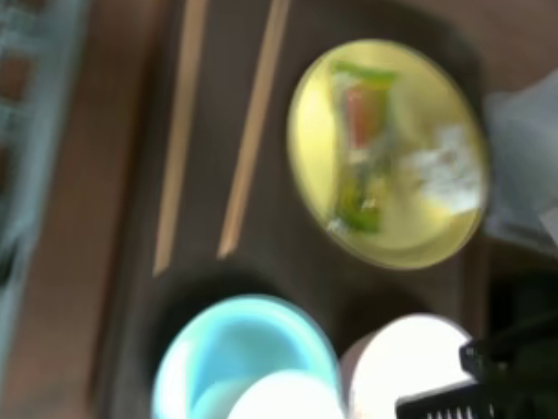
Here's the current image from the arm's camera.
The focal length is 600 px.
Range to the spot at <344, 192>? [metres]
Answer:
Around 0.470 m
What's the camera's distance to the spot at <309, 342>? [metres]
Answer:
Around 0.385 m
what is distance of the spot at <307, 359> to the camera
[metres]
Answer:
Around 0.384 m
Can you see whether the spot at <419, 351> or the spot at <476, 412> is farther from the camera?
Answer:
The spot at <419, 351>
Let me check the distance from the spot at <230, 239> to the spot at <307, 359>. [metres]
Answer:
Around 0.098 m
The spot at <476, 412> to the spot at <268, 171>, how far? [metres]
Answer:
Around 0.244 m
Depth of the spot at <230, 239> from the viewer? [metres]
Answer:
Around 0.420 m
